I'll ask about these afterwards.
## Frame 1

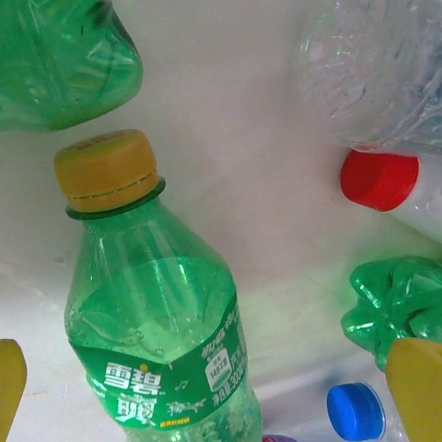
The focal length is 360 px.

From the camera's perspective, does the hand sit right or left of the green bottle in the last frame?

Right

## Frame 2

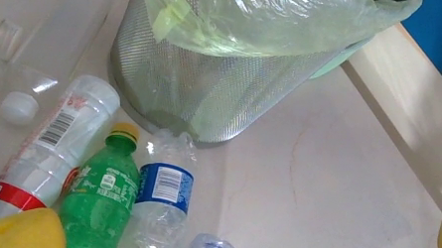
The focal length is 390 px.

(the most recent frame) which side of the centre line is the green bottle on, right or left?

Left

